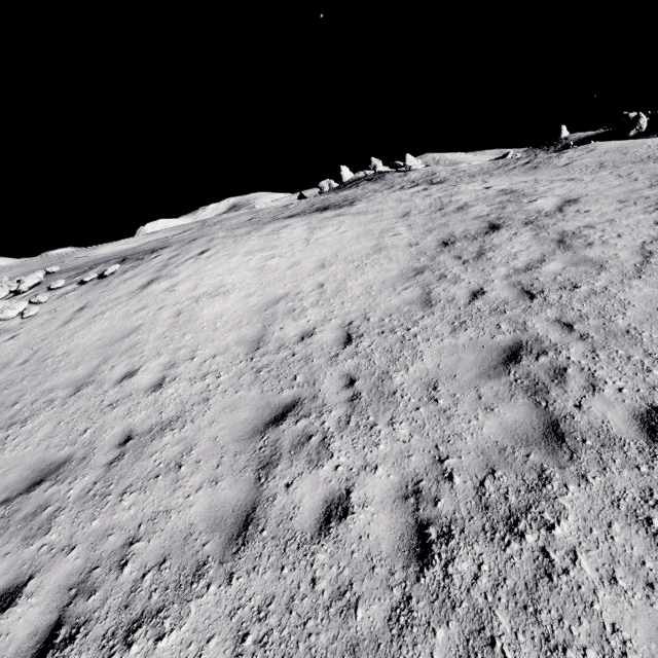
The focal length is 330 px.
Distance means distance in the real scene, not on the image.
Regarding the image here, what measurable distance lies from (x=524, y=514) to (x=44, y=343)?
39.6 feet

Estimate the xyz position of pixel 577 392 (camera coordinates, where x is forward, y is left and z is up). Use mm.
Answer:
(4746, -3582, -912)

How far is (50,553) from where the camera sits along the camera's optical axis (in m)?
4.34

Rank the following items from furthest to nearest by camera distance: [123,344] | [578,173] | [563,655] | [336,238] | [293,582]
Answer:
[578,173], [336,238], [123,344], [293,582], [563,655]

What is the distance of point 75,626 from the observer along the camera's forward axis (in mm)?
3545

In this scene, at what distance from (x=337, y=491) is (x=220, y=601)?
167 centimetres

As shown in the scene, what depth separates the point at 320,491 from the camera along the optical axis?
429 centimetres

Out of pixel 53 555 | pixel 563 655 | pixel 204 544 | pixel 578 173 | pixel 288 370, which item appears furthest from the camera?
pixel 578 173

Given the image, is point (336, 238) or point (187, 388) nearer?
point (187, 388)

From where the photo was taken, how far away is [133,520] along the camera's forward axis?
4.47 metres

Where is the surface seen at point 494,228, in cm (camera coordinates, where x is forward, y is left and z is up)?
(1137, -570, 346)

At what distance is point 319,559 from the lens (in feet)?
11.9

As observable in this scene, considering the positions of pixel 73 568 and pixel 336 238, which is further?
pixel 336 238

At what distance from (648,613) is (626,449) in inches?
68.2

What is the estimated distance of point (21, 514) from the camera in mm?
4984

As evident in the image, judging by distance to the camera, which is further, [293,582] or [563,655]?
[293,582]

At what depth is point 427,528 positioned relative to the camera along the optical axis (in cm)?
365

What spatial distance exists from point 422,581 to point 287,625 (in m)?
1.38

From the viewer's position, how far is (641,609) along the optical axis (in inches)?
108

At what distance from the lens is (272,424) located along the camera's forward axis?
5.46 meters

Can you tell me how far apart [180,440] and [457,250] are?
9055mm

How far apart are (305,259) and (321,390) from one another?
652 centimetres

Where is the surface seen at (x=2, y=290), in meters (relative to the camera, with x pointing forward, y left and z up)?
(13.31, 13.21, 1.56)
